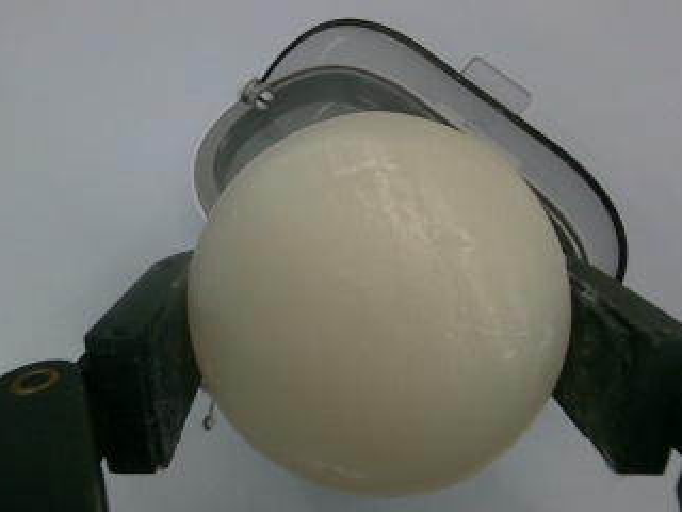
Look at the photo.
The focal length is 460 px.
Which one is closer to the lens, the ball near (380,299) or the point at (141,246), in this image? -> the ball near (380,299)
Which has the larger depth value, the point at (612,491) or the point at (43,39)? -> the point at (43,39)
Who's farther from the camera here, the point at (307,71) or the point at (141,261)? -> the point at (141,261)
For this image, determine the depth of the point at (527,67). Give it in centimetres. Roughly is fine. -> about 20 centimeters
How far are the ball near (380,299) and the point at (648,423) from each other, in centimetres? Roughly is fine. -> about 4 centimeters
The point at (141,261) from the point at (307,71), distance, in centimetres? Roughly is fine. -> about 10 centimeters
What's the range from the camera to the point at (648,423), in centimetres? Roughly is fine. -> about 7 centimeters
